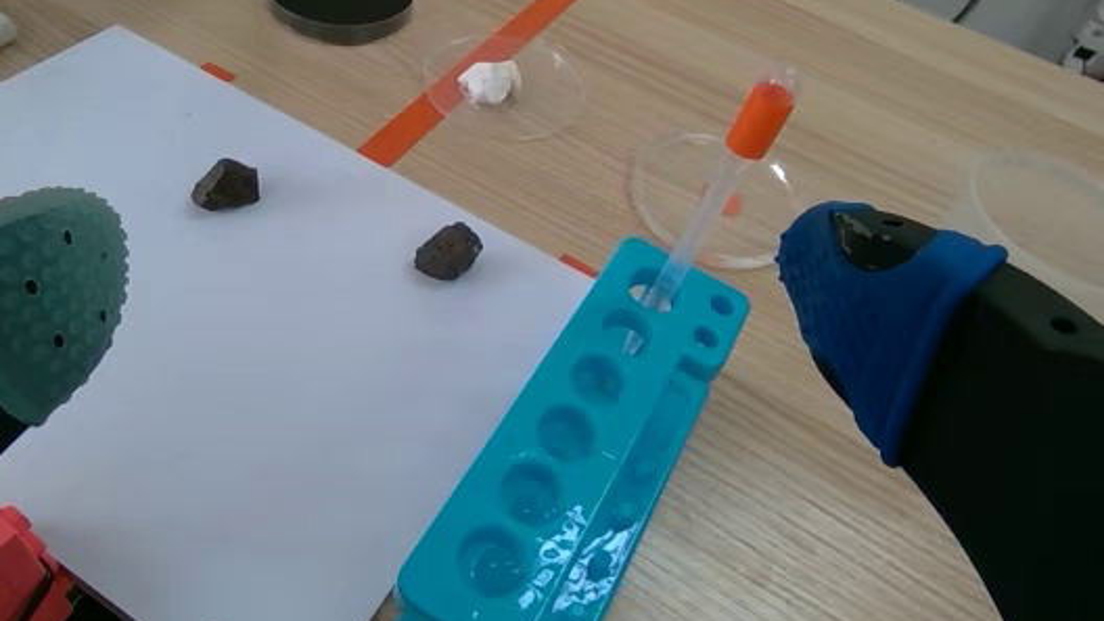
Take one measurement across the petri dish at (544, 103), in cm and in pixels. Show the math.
True span ≈ 9.2 cm
Edges: (425, 87), (584, 87)
Span in the image = 584 - 425 = 159 px
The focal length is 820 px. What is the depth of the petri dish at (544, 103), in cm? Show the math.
Depth = focal length · true span / span in the image = 820 · 9.2 / 159 = 47.4 cm
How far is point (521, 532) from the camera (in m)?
0.22
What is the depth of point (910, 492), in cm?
32.6
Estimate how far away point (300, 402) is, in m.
0.31
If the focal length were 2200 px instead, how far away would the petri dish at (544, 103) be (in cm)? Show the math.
Depth = focal length · true span / span in the image = 2200 · 9.2 / 159 = 127.3 cm
